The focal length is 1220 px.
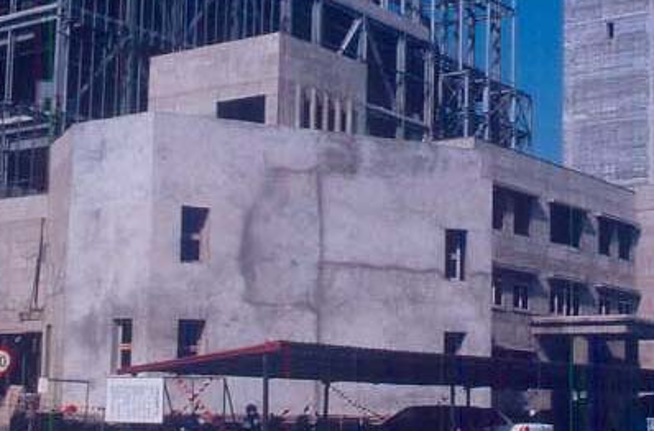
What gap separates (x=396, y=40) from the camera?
71.9m

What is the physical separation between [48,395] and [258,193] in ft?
32.7

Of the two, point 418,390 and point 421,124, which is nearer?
point 418,390

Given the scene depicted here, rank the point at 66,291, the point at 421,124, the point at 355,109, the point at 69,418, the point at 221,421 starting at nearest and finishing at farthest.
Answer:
the point at 221,421 < the point at 69,418 < the point at 66,291 < the point at 355,109 < the point at 421,124

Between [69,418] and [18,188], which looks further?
[18,188]

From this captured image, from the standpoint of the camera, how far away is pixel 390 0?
7486 centimetres

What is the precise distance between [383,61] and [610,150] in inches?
640

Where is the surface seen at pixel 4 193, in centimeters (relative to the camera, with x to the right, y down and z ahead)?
(-1343, -88, 5326)

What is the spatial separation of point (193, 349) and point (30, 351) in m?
9.40

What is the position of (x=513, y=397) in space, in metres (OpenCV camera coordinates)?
(7.61, 7.43, 49.23)

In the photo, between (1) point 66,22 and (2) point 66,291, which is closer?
(2) point 66,291

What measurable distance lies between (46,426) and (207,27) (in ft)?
106

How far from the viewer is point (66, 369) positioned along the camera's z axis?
4267 cm

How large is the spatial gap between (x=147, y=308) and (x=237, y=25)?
2708 cm

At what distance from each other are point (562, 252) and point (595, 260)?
3.23 m

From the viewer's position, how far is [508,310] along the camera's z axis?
48.9 metres

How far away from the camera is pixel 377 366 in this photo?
31816 millimetres

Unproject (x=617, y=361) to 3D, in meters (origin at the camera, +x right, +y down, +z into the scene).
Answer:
(13.22, 6.63, 54.51)

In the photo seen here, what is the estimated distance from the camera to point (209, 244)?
138ft

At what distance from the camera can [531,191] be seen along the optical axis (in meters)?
50.6

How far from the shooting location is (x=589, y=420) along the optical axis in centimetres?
3963

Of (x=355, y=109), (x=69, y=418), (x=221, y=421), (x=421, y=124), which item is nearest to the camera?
(x=221, y=421)

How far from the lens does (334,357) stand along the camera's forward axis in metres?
29.0
